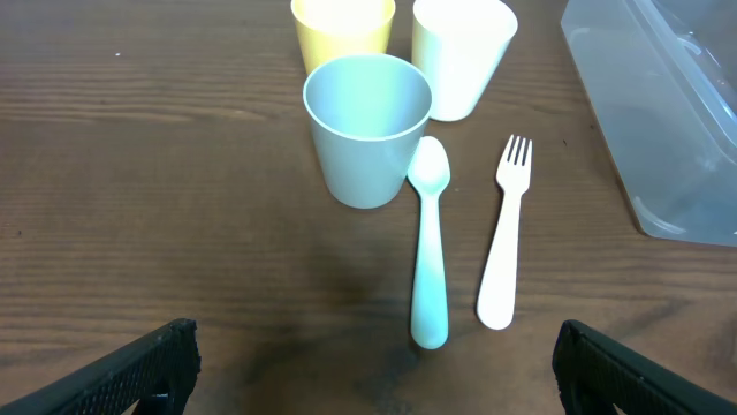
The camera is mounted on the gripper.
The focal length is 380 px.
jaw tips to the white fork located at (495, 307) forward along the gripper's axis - 11.1 centimetres
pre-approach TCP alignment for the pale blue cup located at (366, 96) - Left: 0.3 centimetres; up: 2.8 centimetres
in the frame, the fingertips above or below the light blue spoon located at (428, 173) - Below
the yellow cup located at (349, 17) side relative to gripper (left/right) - Left
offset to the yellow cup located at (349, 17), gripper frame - Left: 1.7 centimetres; up: 7.8 centimetres; forward: 26.8 centimetres
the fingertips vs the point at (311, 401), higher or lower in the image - Higher
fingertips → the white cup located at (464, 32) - 22.9 centimetres
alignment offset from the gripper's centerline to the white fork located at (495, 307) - Right: 7.8 centimetres; down: 8.5 centimetres
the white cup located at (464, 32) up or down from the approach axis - Up
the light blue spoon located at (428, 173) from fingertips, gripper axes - Right: 4.4 centimetres; down: 2.8 centimetres; forward: 19.3 centimetres
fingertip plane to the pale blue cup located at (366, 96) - 19.5 centimetres
